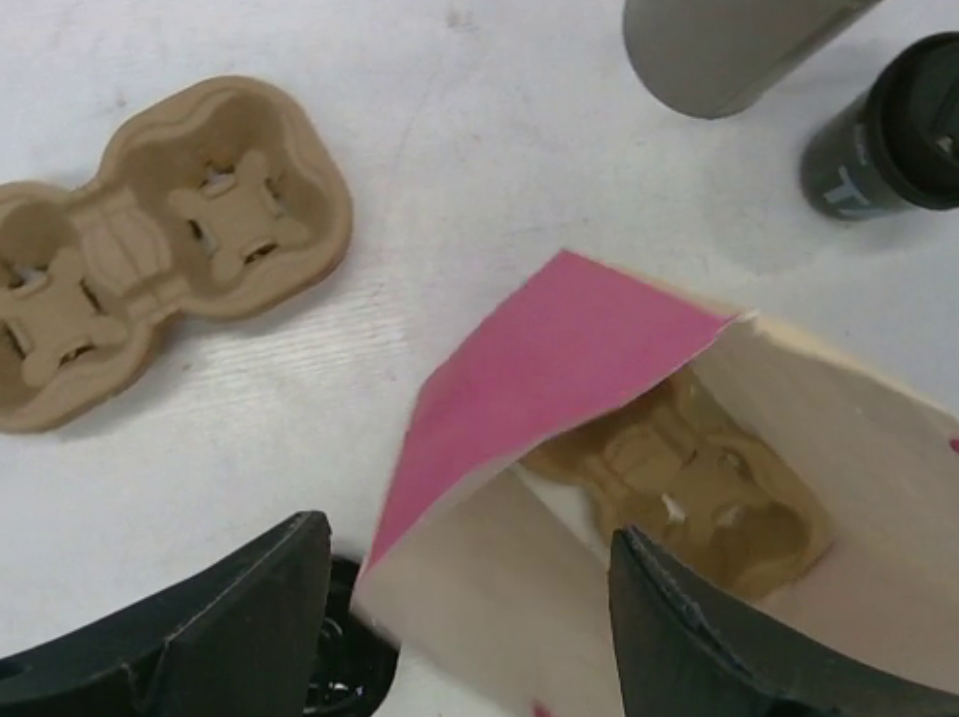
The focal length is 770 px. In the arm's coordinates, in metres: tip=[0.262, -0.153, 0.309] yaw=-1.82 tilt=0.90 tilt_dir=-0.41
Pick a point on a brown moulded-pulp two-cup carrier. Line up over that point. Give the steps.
Brown moulded-pulp two-cup carrier: pixel (32, 298)
Going straight down, the gripper lands at: (386, 476)
Gap right in the image ≈ -0.182 m
Gap up in the image ≈ 0.092 m
Image right, in the arm's axes = (cos(yaw), sin(yaw)) = (cos(-1.82), sin(-1.82)) = (-0.247, -0.969)
Image up, in the arm's axes = (-sin(yaw), cos(yaw)) = (0.969, -0.247)
Move = gap right * image right + gap up * image up = -0.182 * (-0.247, -0.969) + 0.092 * (0.969, -0.247) = (0.134, 0.154) m
Target = tip + move = (0.262, -0.153) + (0.134, 0.154) = (0.396, 0.001) m
Length of the move = sqrt(0.134^2 + 0.154^2) = 0.204 m
Lined up already (within 0.02 m)? 0.204 >= 0.02, so no
